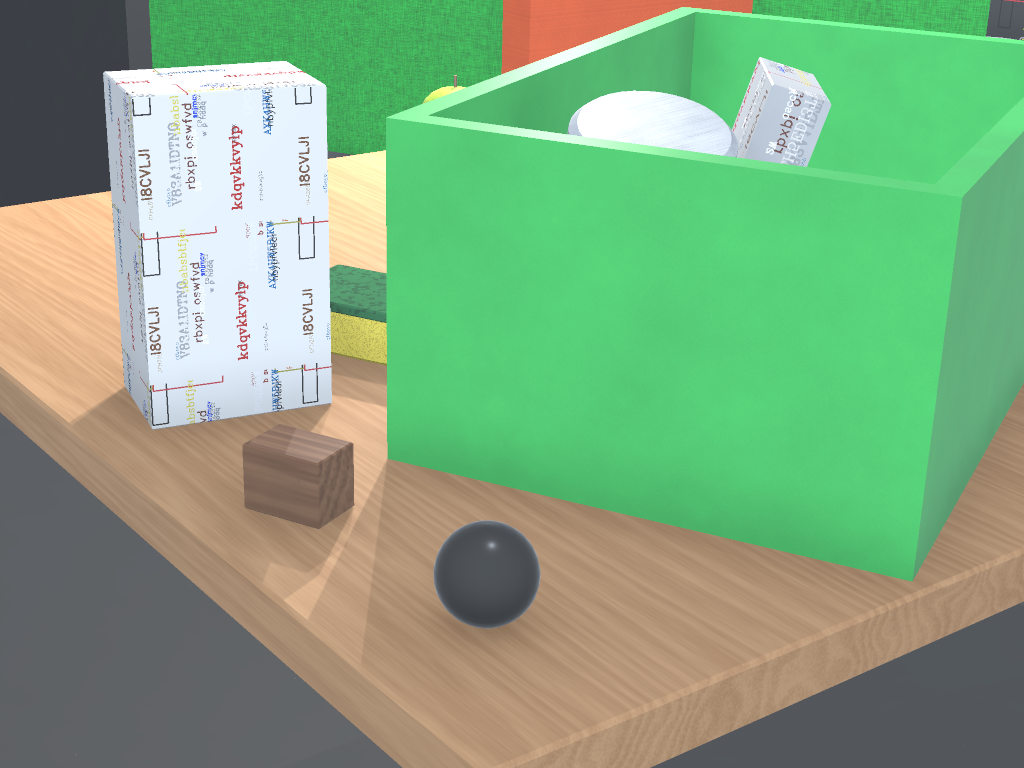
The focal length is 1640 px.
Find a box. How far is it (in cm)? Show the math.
Position in the image: (221, 239)
Endpoints: (213, 65), (237, 416)
Apparent size = √((237 - 213)² + (416 - 65)²) = 352 px
Physical size ≈ 17.9 cm
Depth = focal length × physical size / apparent size = 1640 × 17.9 / 352 = 83.4 cm
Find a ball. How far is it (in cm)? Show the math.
Position in the image: (486, 574)
Endpoints: (487, 520), (487, 627)
Apparent size = 627 - 520 = 107 px
Physical size ≈ 4.2 cm
Depth = focal length × physical size / apparent size = 1640 × 4.2 / 107 = 64.4 cm
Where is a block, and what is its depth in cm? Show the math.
Position in the image: (298, 475)
Endpoints: (243, 461), (353, 490)
Apparent size = √((353 - 243)² + (490 - 461)²) = 114 px
Physical size ≈ 5.2 cm
Depth = focal length × physical size / apparent size = 1640 × 5.2 / 114 = 74.8 cm
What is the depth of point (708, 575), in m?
0.706
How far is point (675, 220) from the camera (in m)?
0.699
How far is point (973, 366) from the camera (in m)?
0.747
